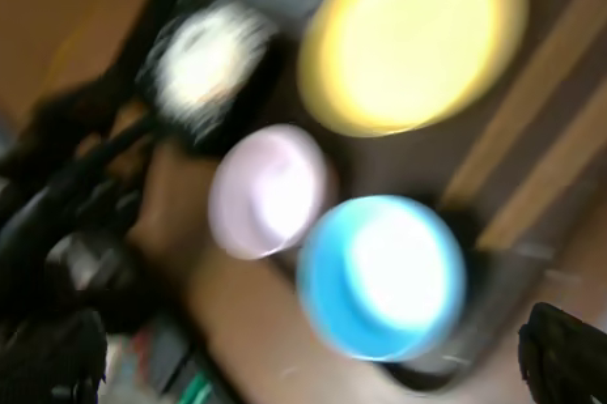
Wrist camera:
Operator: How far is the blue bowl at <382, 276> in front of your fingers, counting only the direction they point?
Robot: roughly 22.1 cm
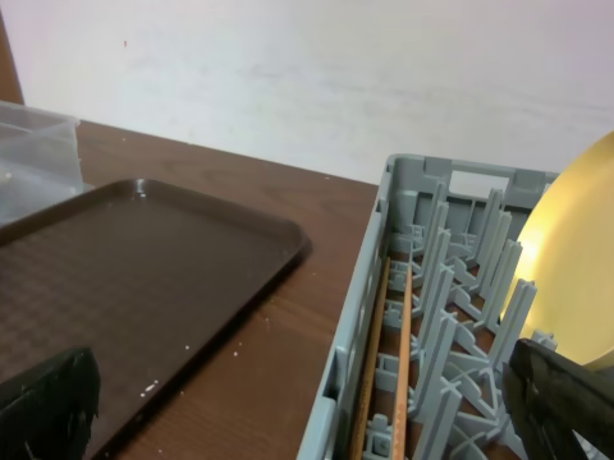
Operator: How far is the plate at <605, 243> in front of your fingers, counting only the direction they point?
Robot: roughly 18.3 cm
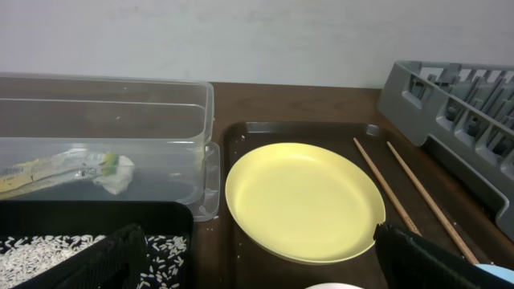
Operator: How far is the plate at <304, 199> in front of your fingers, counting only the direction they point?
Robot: roughly 18.7 cm
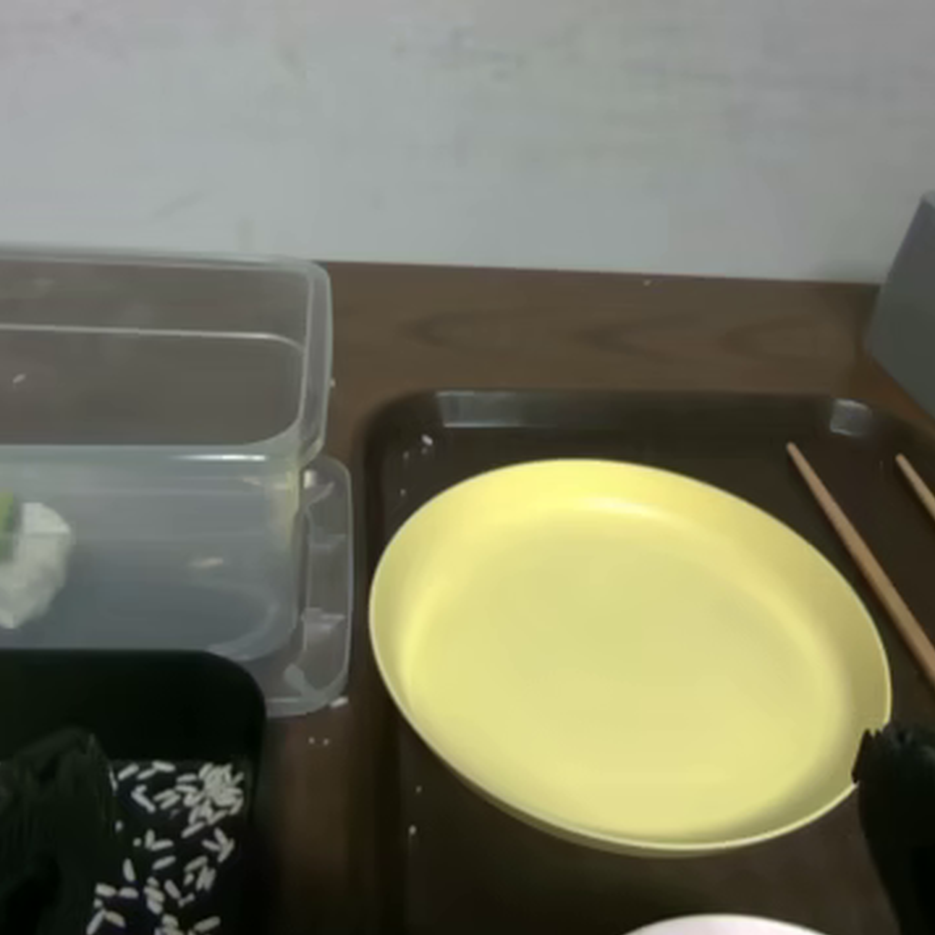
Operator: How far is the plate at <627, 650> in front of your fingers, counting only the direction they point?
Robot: roughly 18.5 cm
